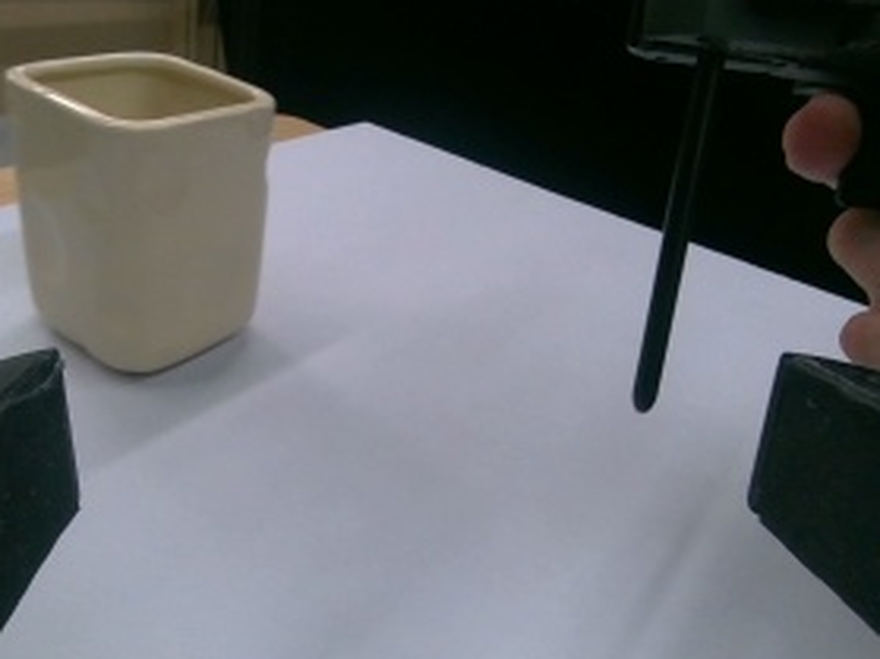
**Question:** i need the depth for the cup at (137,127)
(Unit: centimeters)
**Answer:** I'd estimate 22.3 cm.

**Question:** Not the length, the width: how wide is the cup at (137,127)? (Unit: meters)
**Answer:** 0.095 m

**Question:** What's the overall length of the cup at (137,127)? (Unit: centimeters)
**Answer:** Roughly 13.6 cm at its longest.

